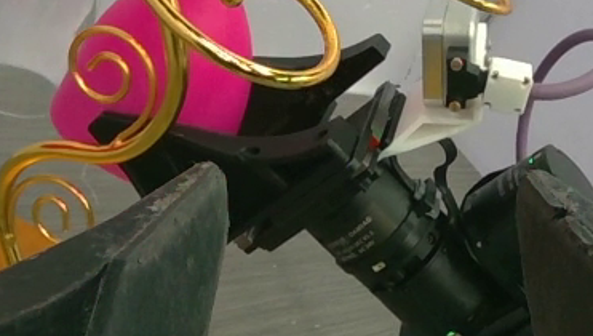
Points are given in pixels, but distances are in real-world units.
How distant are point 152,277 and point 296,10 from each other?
2.403ft

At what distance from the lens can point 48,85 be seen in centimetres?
64.6

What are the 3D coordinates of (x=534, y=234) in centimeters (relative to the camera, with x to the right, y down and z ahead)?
(4.5, 1.3, 12.8)

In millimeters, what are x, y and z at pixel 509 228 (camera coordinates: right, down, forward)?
(100, 28, 318)

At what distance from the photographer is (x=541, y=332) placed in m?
0.125

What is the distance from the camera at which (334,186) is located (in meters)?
0.303

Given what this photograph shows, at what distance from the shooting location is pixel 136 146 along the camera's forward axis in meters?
0.300

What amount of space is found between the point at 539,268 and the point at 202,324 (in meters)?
0.064

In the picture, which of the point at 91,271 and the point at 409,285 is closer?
the point at 91,271

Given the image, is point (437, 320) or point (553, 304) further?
point (437, 320)

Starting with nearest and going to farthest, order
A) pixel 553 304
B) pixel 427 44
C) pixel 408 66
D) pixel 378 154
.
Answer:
pixel 553 304 → pixel 427 44 → pixel 378 154 → pixel 408 66

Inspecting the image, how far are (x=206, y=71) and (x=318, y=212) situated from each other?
8.1 cm

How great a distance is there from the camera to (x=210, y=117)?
333 millimetres

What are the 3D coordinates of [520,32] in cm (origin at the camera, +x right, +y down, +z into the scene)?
(31.2, -18.7, 92.1)

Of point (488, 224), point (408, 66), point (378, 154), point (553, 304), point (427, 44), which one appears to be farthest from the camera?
point (408, 66)

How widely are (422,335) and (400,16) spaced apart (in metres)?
0.619

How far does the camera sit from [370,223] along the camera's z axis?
1.083 ft

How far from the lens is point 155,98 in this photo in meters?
0.303

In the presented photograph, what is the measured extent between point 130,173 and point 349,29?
0.593 meters

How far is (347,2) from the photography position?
0.840m

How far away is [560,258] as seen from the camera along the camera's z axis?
109 millimetres

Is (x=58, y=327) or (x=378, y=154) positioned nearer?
(x=58, y=327)

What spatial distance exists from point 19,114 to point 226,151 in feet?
1.153
